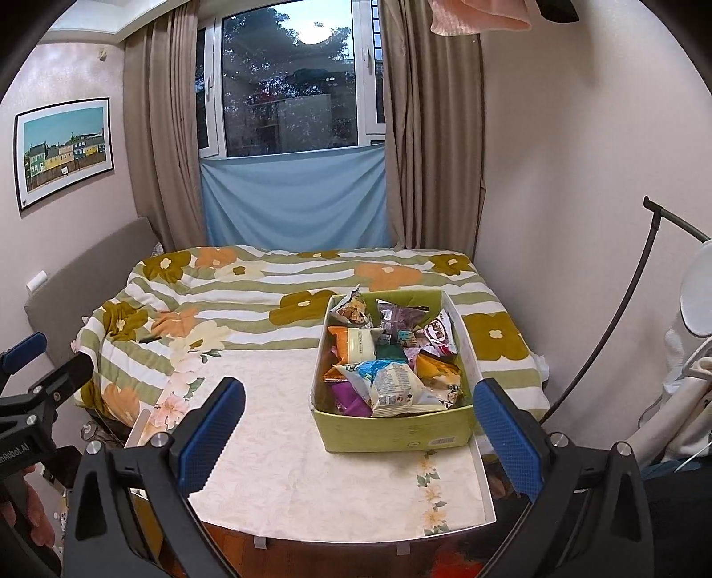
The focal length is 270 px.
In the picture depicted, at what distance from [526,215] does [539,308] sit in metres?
0.398

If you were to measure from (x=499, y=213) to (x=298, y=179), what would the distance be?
1170 millimetres

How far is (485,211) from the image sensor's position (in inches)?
53.13

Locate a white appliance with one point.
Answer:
[701, 296]

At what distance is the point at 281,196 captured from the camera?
1.584 m

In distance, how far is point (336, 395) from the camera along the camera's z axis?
427mm

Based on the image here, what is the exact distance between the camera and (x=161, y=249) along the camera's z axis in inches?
58.05

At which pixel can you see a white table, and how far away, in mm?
(276, 449), 406 mm

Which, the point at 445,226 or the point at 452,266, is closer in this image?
the point at 452,266

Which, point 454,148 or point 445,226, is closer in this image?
point 454,148

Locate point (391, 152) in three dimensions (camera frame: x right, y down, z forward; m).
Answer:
(0.181, -0.787, 1.282)

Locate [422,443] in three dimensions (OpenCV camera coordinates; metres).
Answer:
(0.099, 0.215, 0.367)

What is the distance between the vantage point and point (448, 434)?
35.4cm

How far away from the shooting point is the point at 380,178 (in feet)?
5.098

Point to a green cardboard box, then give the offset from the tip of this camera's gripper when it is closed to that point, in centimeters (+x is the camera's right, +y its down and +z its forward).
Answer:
[395,429], offset (5.0, 13.3, 20.7)

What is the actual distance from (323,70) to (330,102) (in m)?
0.236

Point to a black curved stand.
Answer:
(618, 315)

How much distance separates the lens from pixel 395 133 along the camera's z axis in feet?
3.997

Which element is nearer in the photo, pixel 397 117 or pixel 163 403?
pixel 163 403

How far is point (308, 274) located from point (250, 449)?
924 millimetres

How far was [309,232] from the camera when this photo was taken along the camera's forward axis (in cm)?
171.8
